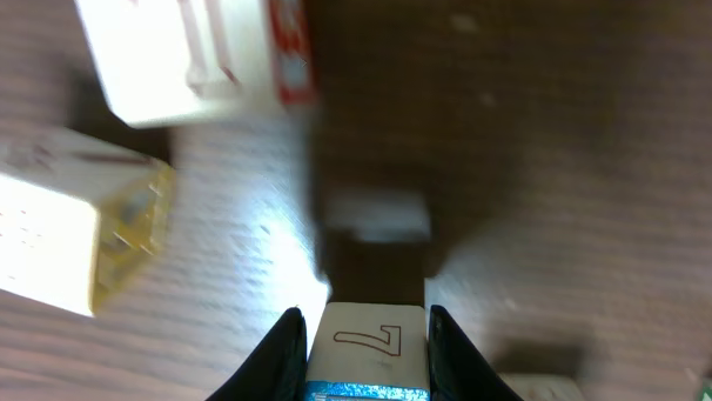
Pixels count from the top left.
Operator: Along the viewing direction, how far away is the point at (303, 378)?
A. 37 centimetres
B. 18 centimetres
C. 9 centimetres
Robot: C
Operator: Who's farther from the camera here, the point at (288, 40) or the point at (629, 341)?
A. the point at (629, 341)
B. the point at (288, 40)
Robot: A
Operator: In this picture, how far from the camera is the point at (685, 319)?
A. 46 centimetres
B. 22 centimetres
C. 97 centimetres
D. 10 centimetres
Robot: D
